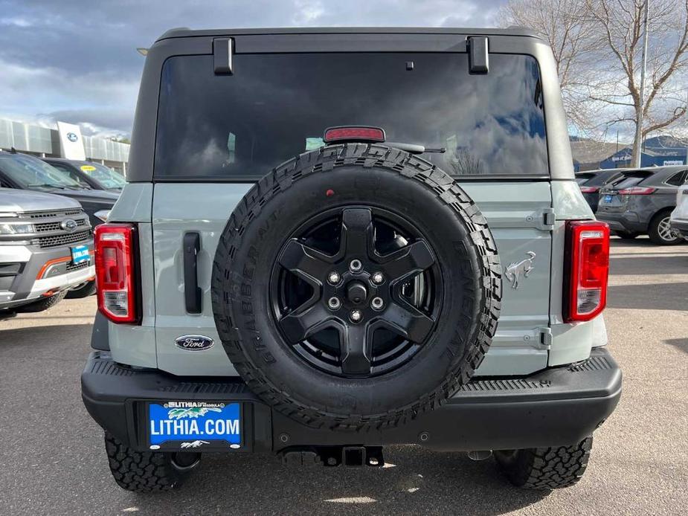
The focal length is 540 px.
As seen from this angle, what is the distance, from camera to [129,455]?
2.40m

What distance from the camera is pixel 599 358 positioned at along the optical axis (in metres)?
2.22

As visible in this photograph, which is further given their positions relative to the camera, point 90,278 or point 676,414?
point 90,278

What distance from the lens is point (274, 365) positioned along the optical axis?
179cm

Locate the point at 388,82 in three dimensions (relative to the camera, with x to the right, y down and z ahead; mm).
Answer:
(179, -701, 2156)

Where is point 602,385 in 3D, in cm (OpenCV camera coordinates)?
(98, 48, 205)

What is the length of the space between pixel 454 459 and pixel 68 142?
2758 cm

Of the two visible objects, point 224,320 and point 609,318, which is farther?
point 609,318

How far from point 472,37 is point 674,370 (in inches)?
133

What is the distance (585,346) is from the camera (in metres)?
2.17

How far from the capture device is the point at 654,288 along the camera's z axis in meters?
7.30

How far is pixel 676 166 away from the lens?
11141 millimetres

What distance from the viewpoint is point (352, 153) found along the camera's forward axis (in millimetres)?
1773

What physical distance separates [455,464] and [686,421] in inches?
61.3

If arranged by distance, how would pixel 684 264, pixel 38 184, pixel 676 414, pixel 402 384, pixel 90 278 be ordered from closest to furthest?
pixel 402 384
pixel 676 414
pixel 90 278
pixel 38 184
pixel 684 264

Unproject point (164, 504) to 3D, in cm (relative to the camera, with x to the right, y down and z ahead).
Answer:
(-83, 114, 248)

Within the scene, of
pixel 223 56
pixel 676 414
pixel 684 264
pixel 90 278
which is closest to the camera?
pixel 223 56

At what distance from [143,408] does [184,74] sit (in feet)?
4.29

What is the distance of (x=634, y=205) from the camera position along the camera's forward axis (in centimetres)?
1121

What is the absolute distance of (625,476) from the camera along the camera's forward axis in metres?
2.69

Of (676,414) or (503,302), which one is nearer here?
(503,302)

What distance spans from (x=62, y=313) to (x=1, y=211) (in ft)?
6.06

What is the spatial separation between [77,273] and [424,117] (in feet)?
14.8
